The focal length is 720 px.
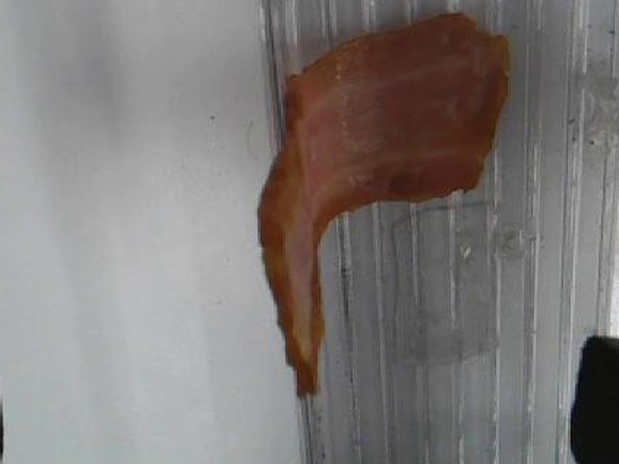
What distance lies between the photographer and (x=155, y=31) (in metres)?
0.19

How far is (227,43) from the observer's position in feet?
0.63

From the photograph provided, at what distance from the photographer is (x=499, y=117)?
20.3 cm

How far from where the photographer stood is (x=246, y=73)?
0.20 meters

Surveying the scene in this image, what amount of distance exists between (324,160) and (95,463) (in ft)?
0.41

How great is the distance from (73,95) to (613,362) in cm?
14.9

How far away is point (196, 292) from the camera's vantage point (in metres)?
0.22

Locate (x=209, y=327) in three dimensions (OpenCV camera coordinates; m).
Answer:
(-0.031, 0.029, 0.222)

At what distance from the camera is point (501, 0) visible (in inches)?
7.58

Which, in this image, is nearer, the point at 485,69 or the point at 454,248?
the point at 485,69

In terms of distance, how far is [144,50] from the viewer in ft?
0.63

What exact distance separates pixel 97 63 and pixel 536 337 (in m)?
0.15

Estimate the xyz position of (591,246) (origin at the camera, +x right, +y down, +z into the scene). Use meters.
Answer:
(0.084, 0.004, 0.219)

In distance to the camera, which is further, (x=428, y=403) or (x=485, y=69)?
(x=428, y=403)

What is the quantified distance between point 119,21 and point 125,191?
0.155 feet

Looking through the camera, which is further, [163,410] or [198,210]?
[163,410]

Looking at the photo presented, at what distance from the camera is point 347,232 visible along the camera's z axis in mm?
213

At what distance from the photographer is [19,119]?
0.644 feet

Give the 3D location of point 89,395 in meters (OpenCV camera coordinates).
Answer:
(-0.069, 0.051, 0.228)

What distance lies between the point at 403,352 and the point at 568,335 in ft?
0.17
